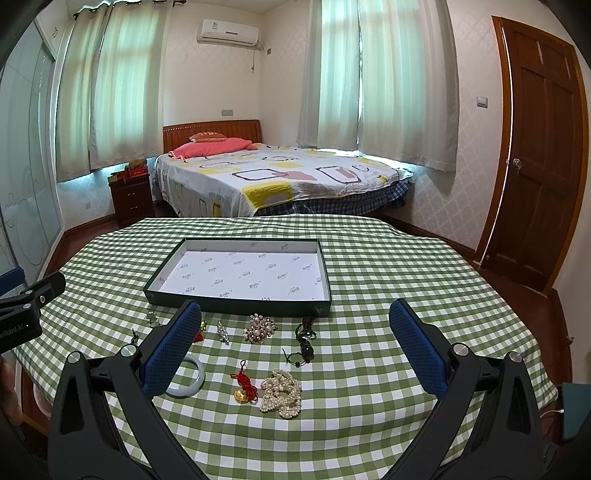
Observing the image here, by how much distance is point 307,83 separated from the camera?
6.600 ft

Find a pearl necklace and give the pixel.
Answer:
(282, 393)

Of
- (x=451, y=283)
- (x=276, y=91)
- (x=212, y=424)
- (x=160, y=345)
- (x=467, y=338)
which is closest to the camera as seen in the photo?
(x=160, y=345)

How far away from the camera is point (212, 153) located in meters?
2.118

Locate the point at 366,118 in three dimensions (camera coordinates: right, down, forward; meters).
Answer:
(0.614, -1.042, 1.717)

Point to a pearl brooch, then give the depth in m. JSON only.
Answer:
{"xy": [259, 329], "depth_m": 0.316}

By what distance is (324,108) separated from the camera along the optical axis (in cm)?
196.1

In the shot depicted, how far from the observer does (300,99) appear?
2.293 metres

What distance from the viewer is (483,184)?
1.227 meters

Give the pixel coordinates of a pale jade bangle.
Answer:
(198, 380)

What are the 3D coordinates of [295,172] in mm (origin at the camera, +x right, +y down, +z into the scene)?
(-1, -346, 1161)

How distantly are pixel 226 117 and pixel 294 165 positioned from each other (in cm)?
196.6

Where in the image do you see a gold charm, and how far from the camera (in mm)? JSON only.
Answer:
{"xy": [245, 388], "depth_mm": 230}

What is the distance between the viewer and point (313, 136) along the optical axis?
2.200m

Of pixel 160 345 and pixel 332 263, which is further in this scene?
pixel 332 263

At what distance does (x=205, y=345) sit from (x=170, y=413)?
0.122 m

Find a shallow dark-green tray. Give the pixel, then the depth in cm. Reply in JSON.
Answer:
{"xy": [236, 307], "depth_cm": 34.5}

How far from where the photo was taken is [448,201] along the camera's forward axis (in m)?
1.485

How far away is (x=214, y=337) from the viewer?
1.007ft

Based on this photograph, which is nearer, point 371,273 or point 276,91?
point 371,273

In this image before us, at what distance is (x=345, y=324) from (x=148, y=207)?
94.25 inches

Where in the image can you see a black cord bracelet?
(305,342)

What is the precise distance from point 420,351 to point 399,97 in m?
1.913
